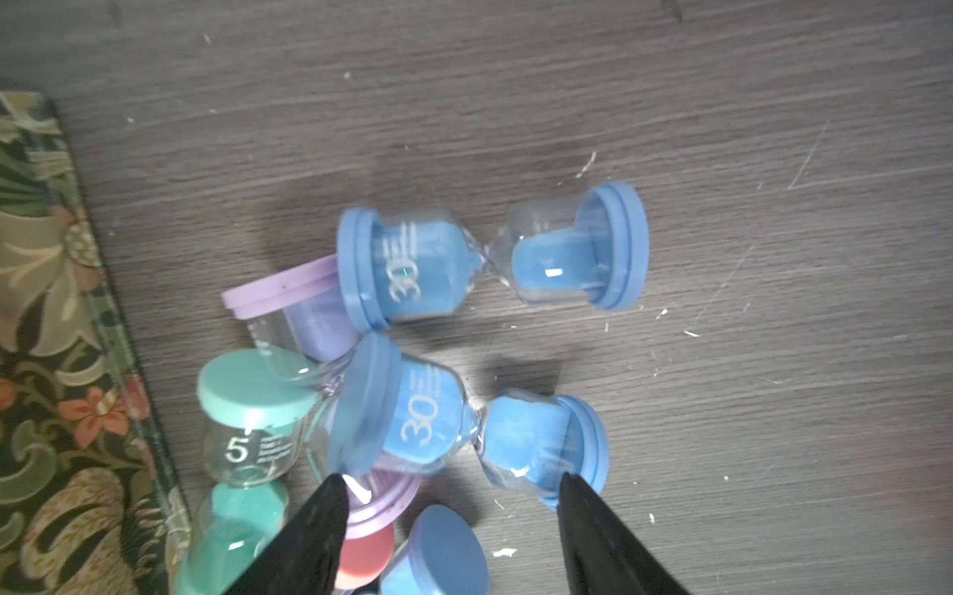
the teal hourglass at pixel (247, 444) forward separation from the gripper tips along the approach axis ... 3 cm
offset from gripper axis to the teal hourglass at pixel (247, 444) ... 9 cm left, then 2 cm down
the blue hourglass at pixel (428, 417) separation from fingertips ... 3 cm
